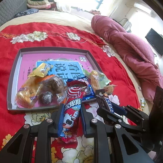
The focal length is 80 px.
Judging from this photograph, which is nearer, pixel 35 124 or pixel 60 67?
pixel 35 124

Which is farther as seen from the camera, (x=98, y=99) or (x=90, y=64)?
(x=90, y=64)

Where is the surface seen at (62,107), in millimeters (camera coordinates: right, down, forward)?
(-27, 37, 103)

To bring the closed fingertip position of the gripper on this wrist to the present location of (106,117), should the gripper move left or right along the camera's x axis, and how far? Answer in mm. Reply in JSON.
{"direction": "right", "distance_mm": 61}

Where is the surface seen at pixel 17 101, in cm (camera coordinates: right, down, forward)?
(-14.9, 4.5, 13.0)

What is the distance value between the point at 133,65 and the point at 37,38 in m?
0.686

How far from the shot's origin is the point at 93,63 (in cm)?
32.7

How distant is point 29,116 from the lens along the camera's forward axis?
13.3cm

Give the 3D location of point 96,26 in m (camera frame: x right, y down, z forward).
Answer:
(0.170, -0.563, 0.645)

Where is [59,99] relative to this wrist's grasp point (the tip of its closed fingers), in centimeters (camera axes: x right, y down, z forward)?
(-3.2, -0.4, 2.8)

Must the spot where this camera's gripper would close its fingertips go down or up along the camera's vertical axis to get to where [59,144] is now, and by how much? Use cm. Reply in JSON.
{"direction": "down", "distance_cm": 4.5}

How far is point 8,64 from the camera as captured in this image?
166 mm

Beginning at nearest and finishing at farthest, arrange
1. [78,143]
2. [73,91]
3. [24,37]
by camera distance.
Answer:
[73,91] < [78,143] < [24,37]

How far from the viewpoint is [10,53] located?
0.189 metres

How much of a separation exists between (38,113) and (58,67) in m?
0.164

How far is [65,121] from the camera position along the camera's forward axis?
9.2 cm

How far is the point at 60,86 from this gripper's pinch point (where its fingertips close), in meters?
0.061

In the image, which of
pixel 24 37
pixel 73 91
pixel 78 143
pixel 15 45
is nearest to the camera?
pixel 73 91

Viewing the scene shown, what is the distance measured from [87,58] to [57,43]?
0.159 m

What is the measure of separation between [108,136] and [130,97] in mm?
352

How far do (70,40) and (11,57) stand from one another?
1.026 ft

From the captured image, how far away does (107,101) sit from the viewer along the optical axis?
0.480ft

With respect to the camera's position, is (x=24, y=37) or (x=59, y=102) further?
(x=24, y=37)

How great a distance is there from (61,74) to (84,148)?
0.743 ft

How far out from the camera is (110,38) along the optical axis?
2.172 feet

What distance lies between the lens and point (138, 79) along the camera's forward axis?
548 mm

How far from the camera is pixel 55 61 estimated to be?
0.263m
